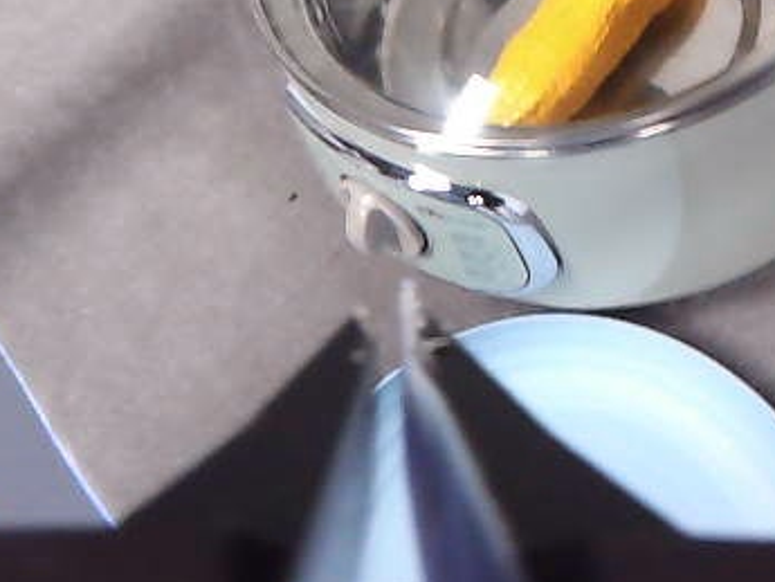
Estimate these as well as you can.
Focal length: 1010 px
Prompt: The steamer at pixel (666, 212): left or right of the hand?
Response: right

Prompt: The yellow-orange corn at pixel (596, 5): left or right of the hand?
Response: right

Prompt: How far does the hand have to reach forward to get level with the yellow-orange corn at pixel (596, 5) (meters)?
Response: 0.264 m

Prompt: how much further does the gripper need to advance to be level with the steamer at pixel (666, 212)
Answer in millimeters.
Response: 183 mm

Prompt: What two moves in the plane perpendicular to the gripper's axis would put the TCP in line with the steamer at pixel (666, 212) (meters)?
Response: 0.089 m to the right, 0.068 m down

